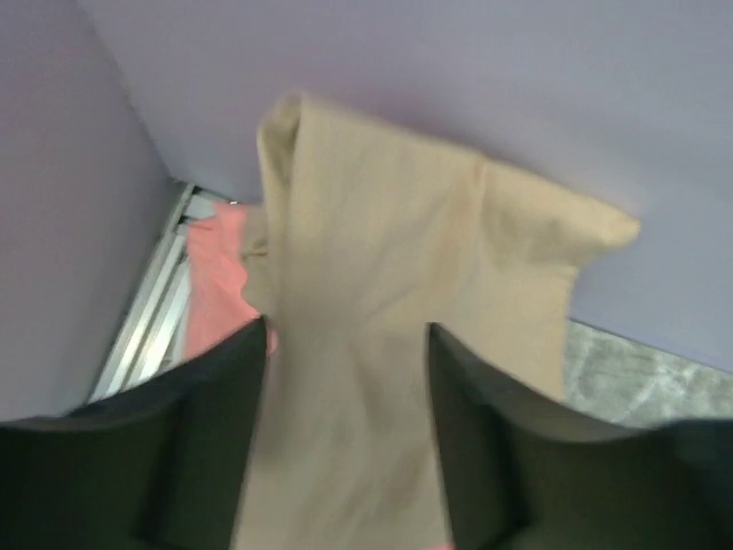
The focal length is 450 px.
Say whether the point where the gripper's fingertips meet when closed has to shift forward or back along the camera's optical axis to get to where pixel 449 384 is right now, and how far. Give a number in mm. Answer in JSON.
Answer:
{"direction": "back", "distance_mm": 41}

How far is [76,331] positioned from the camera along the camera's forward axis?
1.052 feet

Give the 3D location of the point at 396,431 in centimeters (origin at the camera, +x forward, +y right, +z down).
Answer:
(26.3, 1.9, 9.0)

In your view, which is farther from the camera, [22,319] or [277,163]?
[22,319]

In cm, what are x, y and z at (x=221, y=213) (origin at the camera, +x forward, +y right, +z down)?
(32.2, -10.3, -4.6)

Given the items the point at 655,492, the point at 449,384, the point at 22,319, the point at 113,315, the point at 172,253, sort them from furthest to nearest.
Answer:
the point at 172,253 > the point at 113,315 > the point at 22,319 > the point at 449,384 > the point at 655,492

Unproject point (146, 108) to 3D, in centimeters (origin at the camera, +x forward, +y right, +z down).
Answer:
(30.5, -15.0, -11.7)

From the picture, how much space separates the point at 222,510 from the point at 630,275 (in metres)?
0.30

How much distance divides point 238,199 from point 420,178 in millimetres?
218

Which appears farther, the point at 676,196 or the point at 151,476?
the point at 676,196

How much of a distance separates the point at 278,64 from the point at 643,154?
183 millimetres

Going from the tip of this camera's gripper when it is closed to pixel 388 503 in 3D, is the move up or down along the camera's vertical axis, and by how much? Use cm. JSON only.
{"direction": "down", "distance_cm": 11.2}

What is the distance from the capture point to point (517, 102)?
0.668ft

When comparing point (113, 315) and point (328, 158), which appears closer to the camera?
point (328, 158)

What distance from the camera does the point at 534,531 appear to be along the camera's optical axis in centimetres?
6.1

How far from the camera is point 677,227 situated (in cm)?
24.6

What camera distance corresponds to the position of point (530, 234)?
25.1 cm

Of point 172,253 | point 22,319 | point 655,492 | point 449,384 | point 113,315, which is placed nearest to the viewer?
point 655,492

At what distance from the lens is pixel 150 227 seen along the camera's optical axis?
383 mm

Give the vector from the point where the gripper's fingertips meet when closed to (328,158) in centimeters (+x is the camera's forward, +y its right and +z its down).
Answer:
(8.7, -1.3, -8.0)

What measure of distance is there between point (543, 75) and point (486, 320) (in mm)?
138

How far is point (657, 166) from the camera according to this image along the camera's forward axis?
0.21m

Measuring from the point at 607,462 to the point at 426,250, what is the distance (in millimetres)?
210

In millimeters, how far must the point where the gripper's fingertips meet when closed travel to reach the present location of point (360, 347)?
112

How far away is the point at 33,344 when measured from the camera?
0.28 meters

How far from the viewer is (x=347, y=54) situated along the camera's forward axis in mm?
209

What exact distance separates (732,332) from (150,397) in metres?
0.41
